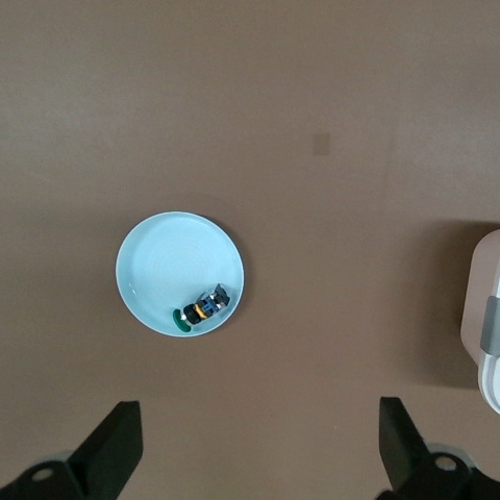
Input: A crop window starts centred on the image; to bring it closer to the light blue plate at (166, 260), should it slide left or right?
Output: left
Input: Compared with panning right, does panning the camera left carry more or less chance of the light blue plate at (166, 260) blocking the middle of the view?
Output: more
